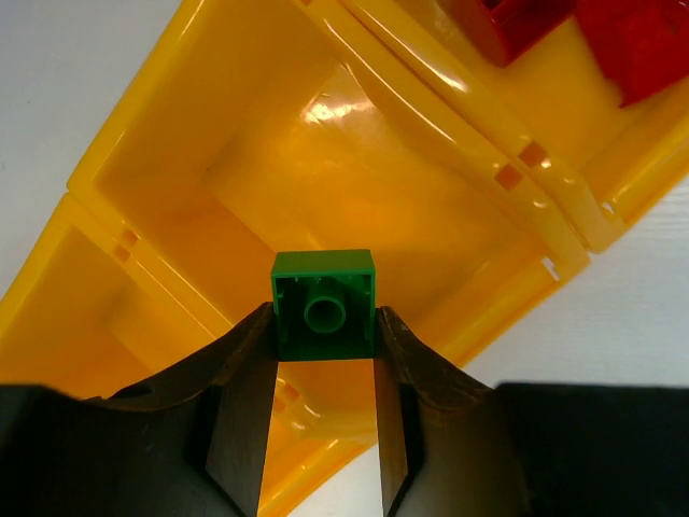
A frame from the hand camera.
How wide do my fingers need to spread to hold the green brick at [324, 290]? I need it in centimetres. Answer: 3.1 centimetres
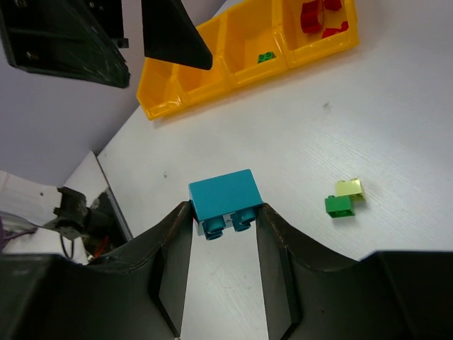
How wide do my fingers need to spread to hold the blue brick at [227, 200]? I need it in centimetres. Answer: 3.2 centimetres
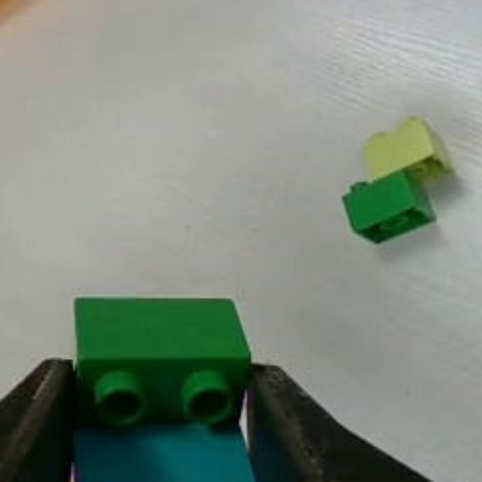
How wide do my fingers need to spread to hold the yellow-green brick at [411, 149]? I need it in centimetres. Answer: 3.5 centimetres
